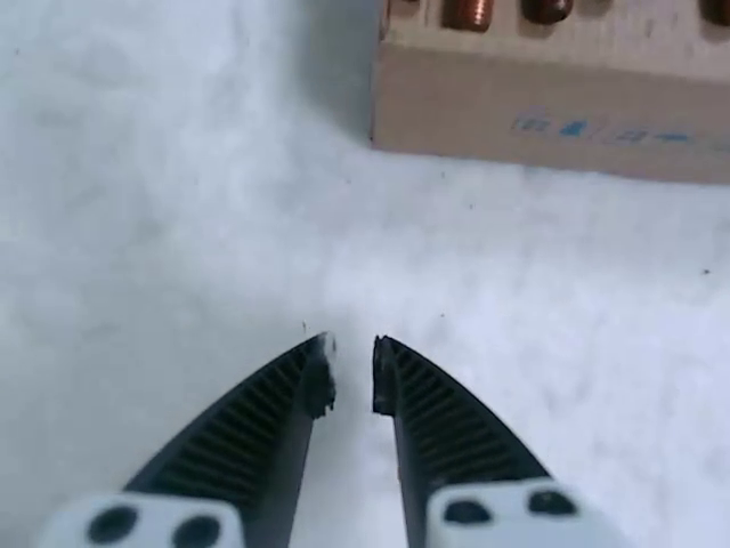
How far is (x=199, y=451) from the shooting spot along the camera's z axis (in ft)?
0.306

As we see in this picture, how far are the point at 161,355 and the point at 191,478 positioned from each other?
0.296 ft

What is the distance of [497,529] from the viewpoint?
7.4 cm

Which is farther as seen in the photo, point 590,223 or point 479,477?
point 590,223

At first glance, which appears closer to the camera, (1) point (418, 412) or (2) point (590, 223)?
(1) point (418, 412)

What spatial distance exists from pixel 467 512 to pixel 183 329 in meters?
0.121

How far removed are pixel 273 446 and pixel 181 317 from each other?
8.8cm

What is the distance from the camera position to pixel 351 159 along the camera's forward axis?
0.177m

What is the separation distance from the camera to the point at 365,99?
179mm

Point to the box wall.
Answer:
[548,109]

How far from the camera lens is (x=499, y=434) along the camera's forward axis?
0.097 m

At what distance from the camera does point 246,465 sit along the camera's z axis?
9.2 centimetres

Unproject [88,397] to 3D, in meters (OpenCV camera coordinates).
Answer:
(-0.093, 0.040, 0.167)

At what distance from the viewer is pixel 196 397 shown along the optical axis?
0.167 m

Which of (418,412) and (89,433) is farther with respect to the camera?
(89,433)

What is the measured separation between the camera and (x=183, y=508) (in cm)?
7.6

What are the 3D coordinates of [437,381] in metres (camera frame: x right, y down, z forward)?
(0.014, 0.024, 0.114)
